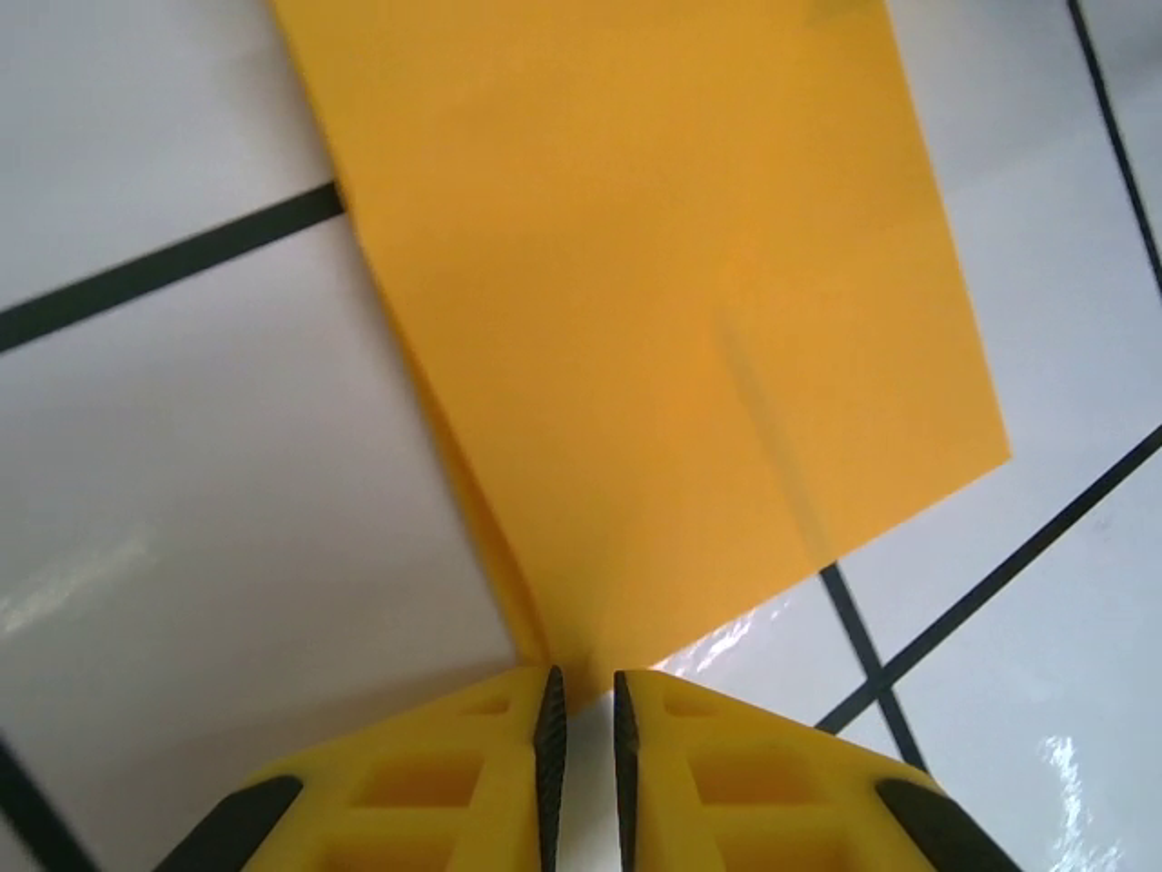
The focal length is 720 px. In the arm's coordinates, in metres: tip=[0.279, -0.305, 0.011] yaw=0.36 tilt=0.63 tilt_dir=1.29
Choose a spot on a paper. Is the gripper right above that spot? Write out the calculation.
Paper: at (672, 309)
Going straight down, the gripper lands at: (579, 695)
Gap right in the image ≈ 0.013 m
Gap up in the image ≈ 0.053 m
Image right, in the arm's axes = (cos(yaw), sin(yaw)) = (cos(0.36), sin(0.36)) = (0.936, 0.352)
Image up, in the arm's axes = (-sin(yaw), cos(yaw)) = (-0.352, 0.936)
Move = gap right * image right + gap up * image up = 0.013 * (0.936, 0.352) + 0.053 * (-0.352, 0.936) = (-0.006, 0.054) m
New position = tip + move = (0.279, -0.305) + (-0.006, 0.054) = (0.273, -0.251) m
Distance to move = sqrt((-0.006)^2 + 0.054^2) = 0.054 m
Lined up (within 0.02 m)? 0.054 >= 0.02, so no
